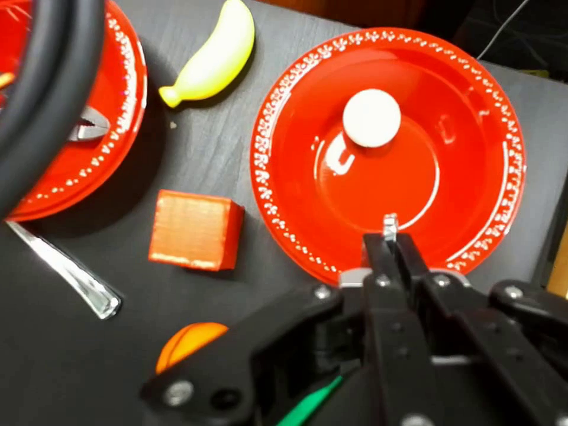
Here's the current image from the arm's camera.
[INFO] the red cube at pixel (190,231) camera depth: 28.6 centimeters
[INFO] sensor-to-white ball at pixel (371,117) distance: 30.9 centimeters
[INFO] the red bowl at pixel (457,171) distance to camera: 30.8 centimeters
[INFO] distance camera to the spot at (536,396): 7.3 centimeters
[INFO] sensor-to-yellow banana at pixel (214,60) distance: 32.2 centimeters
